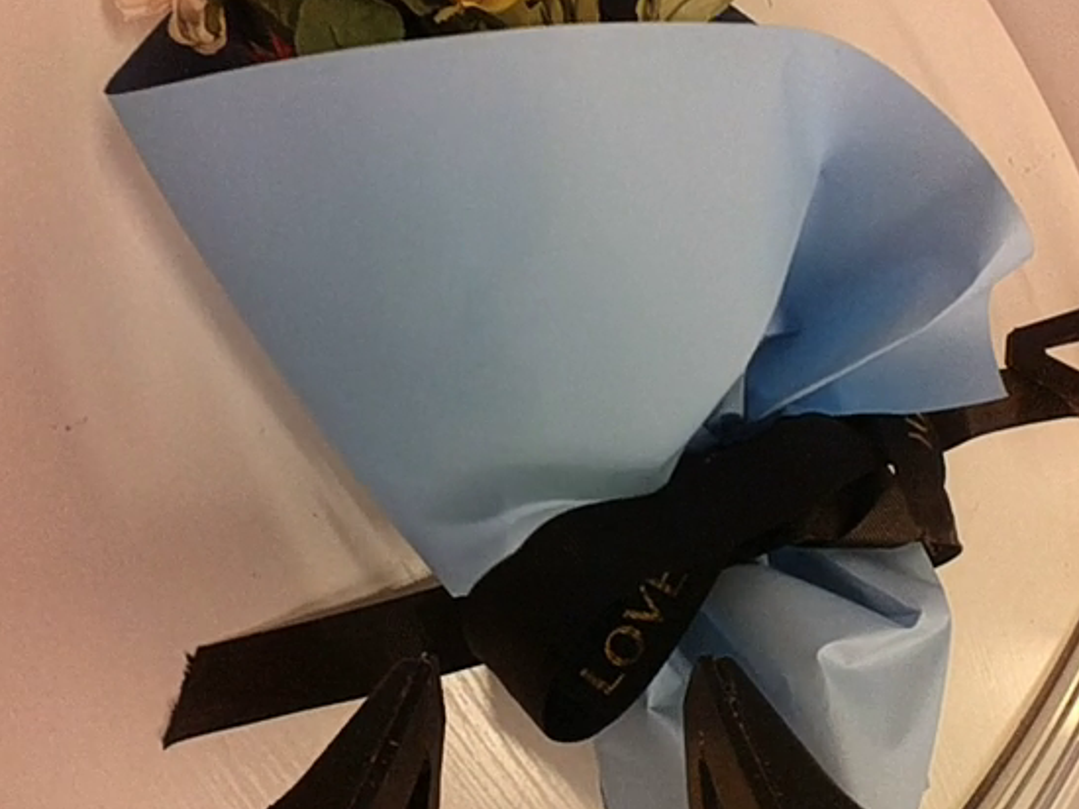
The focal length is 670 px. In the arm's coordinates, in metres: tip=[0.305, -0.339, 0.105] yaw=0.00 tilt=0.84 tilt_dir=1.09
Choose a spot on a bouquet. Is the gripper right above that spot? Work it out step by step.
Bouquet: at (622, 291)
Going straight down, the gripper lands at: (419, 612)
Error right in the picture ≈ 0.009 m
Error up in the picture ≈ 0.066 m
Picture right, in the arm's axes = (cos(yaw), sin(yaw)) = (cos(0.00), sin(0.00)) = (1.000, 0.000)
Picture up, in the arm's axes = (-sin(yaw), cos(yaw)) = (0.000, 1.000)
Move = error right × picture right + error up × picture up = 0.009 × (1.000, 0.000) + 0.066 × (0.000, 1.000) = (0.009, 0.066) m
Goal = tip + move = (0.305, -0.339) + (0.009, 0.066) = (0.314, -0.273) m
Length of the move = √(0.009² + 0.066²) = 0.067 m
Lined up (within 0.02 m)? 0.067 ≥ 0.02, so no
